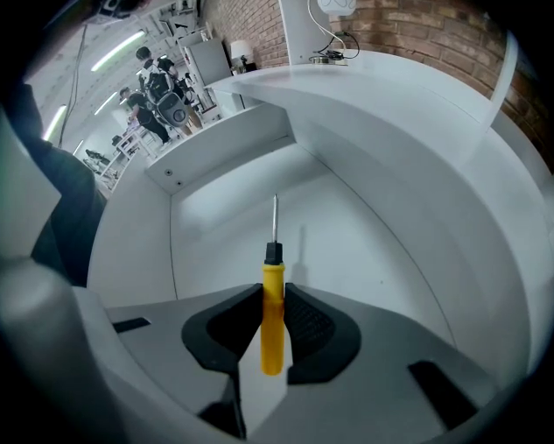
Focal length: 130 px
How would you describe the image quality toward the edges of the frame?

The edges are curved by wide-angle distortion, with dark corners.

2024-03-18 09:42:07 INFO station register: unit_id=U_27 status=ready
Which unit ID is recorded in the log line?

U_27

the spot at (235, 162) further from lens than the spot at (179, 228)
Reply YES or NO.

YES

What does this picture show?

A black-fingered gripper holds a yellow-handled screwdriver over an open white drawer, with people and a brick wall in the background.

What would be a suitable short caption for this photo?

Gripper holding a screwdriver above a drawer

